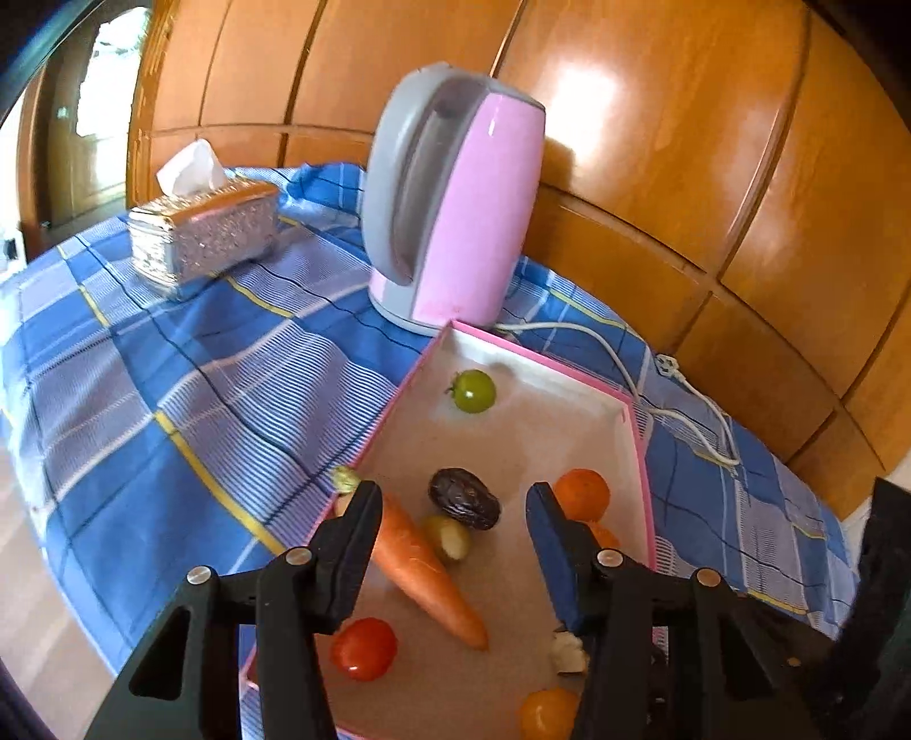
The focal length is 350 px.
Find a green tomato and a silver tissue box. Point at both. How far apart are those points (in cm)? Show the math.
Green tomato: pixel (474, 390), depth ≈ 24.5 cm
Silver tissue box: pixel (199, 234), depth ≈ 24.8 cm
Offset in the image plane ≈ 30.4 cm
Depth offset = 24.8 - 24.5 = 0.3 cm
Straight-line distance = √(offset in the image plane² + depth offset²) = √(30.4² + 0.3²) = 30.4 cm
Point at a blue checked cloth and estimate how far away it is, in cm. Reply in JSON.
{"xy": [171, 387], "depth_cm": 18.9}
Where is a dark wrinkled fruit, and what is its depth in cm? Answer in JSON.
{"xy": [464, 498], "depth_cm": 17.3}
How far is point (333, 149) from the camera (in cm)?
46.2
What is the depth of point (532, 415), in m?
0.278
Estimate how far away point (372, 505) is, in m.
0.099
